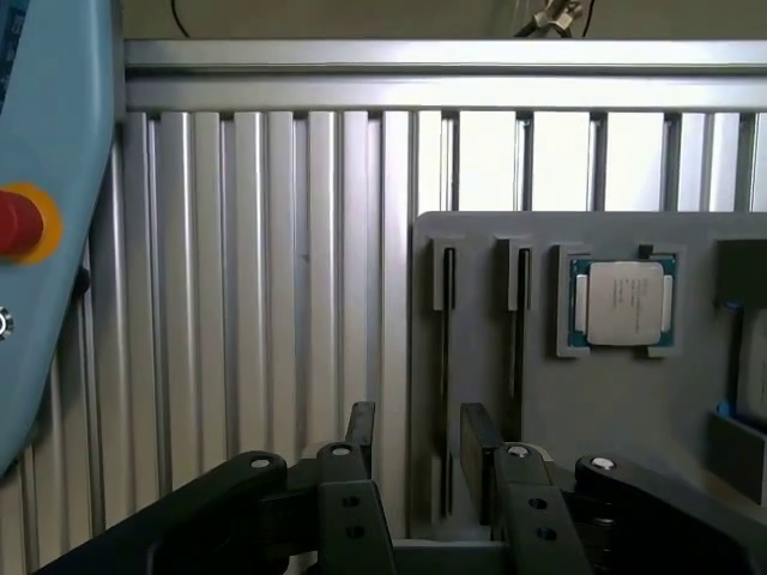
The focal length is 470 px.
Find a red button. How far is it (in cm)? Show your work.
Location: (18, 222)
Edges: (21, 195), (21, 253)
Size in the image = 253 - 195 = 58 px
Real size ~ 2.5 cm
Distance from the camera = focal length * real size / size in the image = 470 * 2.5 / 58 = 20.3 cm
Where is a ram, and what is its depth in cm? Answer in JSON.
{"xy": [445, 359], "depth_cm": 25.3}
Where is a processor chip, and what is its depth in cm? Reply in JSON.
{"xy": [624, 300], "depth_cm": 23.6}
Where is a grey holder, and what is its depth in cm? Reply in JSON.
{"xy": [695, 394], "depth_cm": 25.3}
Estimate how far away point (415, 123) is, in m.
0.255
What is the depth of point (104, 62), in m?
0.213
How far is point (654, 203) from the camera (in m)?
0.253
